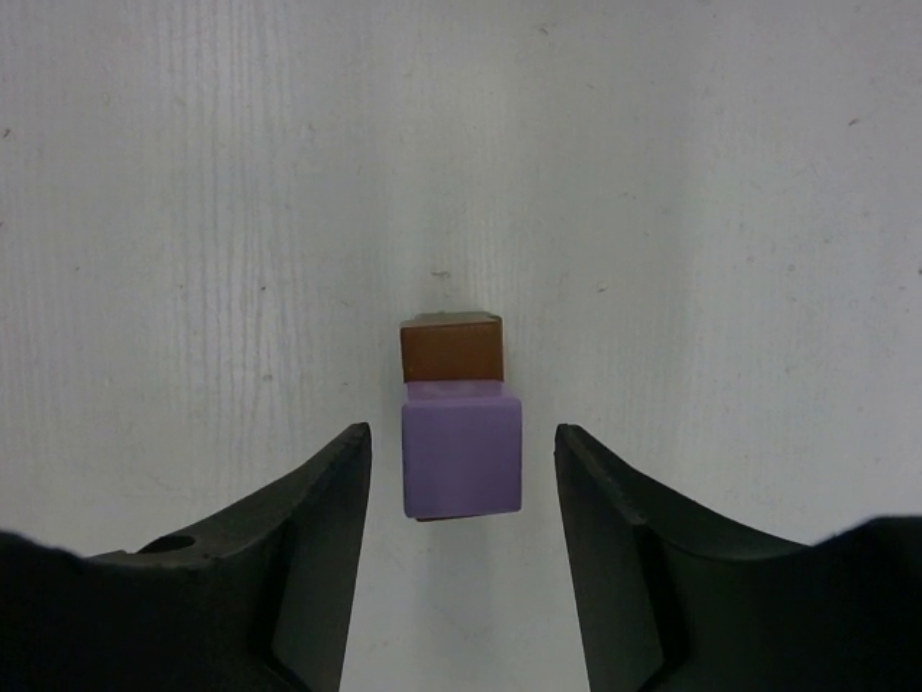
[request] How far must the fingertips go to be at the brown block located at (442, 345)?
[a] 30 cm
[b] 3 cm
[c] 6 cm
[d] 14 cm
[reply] [b] 3 cm
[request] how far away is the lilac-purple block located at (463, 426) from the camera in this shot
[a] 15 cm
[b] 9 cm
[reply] [a] 15 cm
